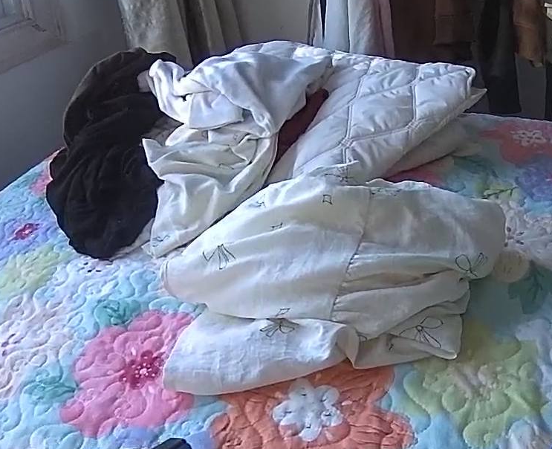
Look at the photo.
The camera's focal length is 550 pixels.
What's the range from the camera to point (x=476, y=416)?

386 mm

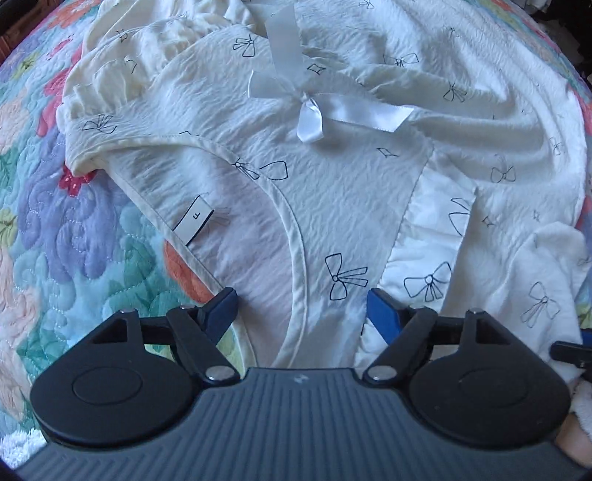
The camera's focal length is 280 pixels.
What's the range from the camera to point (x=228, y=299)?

123 mm

